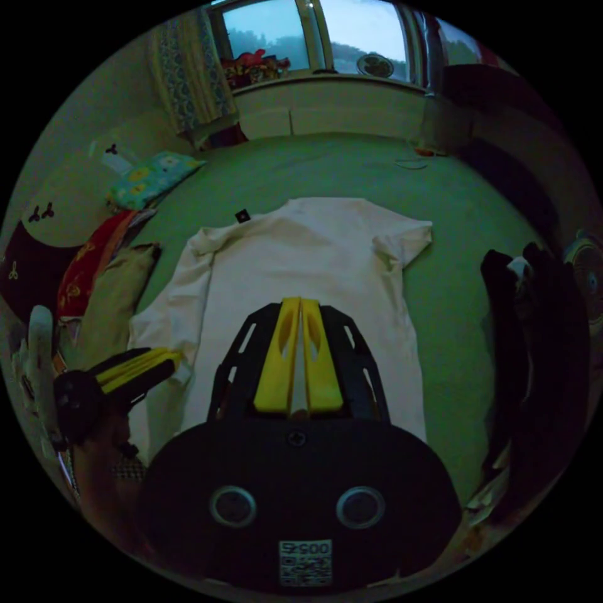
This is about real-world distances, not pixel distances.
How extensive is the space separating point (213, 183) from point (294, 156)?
48.5cm

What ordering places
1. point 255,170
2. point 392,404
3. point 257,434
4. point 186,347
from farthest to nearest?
point 255,170, point 186,347, point 392,404, point 257,434

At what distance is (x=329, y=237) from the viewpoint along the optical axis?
0.393 metres

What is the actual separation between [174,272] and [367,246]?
21.41 inches

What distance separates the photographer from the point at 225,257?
41.8 centimetres

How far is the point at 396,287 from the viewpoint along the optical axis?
31.0 centimetres

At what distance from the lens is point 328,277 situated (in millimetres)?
350

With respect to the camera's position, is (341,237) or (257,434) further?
(341,237)

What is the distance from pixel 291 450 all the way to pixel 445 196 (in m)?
0.848

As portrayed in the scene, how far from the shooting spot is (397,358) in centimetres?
26.2

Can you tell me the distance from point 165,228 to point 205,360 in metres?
0.707

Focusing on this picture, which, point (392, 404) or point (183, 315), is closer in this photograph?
point (392, 404)

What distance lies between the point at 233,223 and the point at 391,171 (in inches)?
28.42

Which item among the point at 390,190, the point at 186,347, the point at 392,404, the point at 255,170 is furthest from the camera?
the point at 255,170

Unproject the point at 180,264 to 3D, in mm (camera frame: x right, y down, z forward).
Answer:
(-354, -125, 429)

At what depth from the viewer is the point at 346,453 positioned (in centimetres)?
4.2

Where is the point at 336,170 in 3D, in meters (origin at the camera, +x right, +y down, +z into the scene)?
(0.148, -0.598, 0.624)

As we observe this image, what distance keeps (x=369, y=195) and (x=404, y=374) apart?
1.744 feet

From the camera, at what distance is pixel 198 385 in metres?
0.294

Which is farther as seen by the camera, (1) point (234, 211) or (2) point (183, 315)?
(1) point (234, 211)

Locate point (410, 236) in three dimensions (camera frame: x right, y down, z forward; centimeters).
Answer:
(26.8, -17.8, 37.1)

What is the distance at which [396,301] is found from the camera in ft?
0.981

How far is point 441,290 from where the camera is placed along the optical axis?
301 mm
